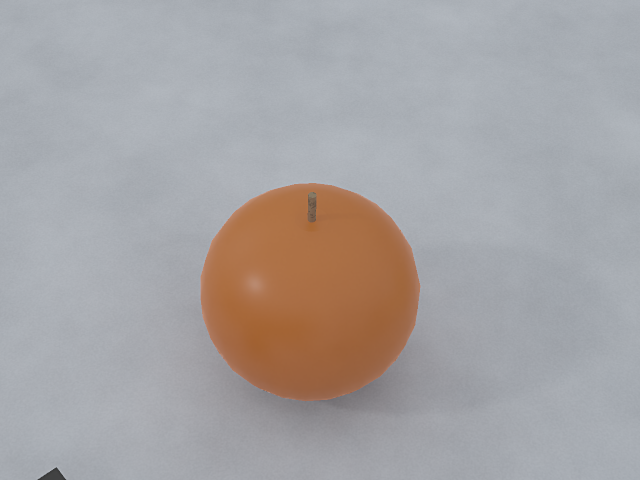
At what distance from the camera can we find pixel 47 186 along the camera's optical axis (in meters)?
0.375

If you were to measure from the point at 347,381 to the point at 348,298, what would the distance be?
2.9 cm

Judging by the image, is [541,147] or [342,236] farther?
[541,147]

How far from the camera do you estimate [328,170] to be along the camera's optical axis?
386 mm

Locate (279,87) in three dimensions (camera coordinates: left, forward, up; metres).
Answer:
(0.019, 0.425, 0.071)

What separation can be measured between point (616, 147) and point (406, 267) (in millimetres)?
168

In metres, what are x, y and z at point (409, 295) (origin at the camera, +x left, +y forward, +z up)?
(-0.027, 0.278, -0.017)

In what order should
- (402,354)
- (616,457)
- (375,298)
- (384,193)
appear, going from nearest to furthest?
(375,298)
(616,457)
(402,354)
(384,193)

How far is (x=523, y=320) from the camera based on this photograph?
0.332m

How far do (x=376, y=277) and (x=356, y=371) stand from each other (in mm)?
30

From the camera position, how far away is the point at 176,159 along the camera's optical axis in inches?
15.29

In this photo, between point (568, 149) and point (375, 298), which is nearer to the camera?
point (375, 298)

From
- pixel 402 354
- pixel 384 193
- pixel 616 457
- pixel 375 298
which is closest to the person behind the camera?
pixel 375 298

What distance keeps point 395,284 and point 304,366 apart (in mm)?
37

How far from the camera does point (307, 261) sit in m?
0.263

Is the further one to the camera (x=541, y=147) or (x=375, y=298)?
(x=541, y=147)

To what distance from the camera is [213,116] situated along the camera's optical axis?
1.342 feet

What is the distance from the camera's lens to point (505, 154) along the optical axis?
396 mm

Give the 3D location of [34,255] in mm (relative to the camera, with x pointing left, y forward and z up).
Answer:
(110, 348, -6)

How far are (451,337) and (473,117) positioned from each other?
0.420 ft

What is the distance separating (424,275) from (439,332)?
2.8cm

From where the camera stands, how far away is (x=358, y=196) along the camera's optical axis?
28.9cm

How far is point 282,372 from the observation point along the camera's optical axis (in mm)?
270
